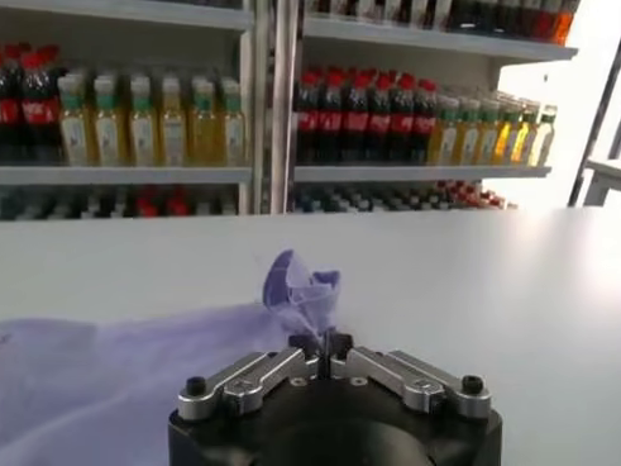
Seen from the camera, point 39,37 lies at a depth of 44 inches.
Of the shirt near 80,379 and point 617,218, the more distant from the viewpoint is point 617,218.
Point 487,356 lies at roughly 13 inches from the camera.
